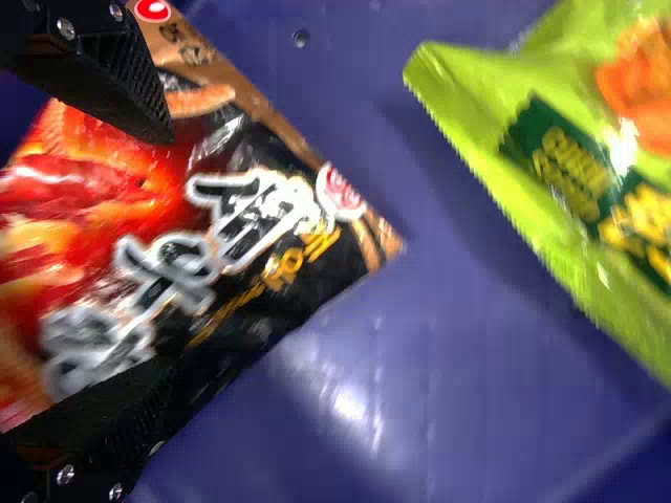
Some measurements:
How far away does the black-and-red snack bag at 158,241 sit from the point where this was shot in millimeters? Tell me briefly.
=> 178 millimeters.
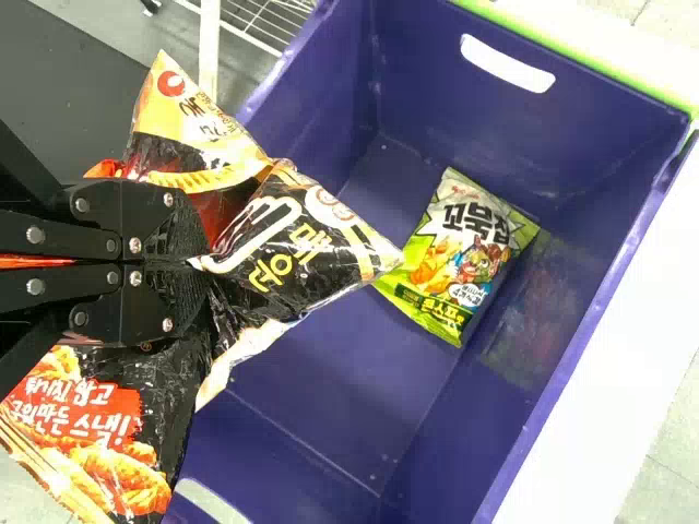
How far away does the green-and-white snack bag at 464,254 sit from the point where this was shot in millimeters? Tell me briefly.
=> 347 millimeters.
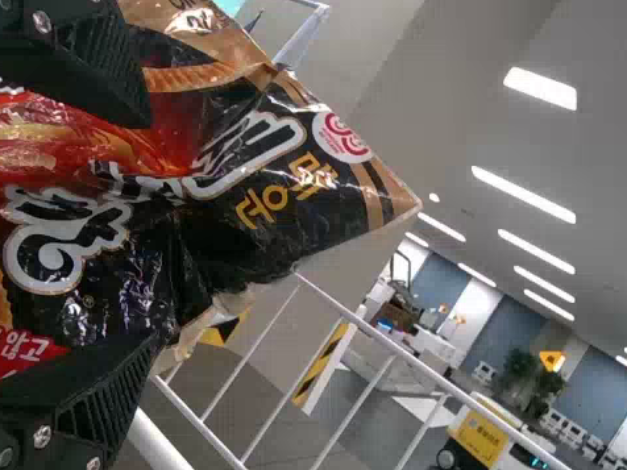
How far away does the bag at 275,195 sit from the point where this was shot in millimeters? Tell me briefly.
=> 182 millimeters.
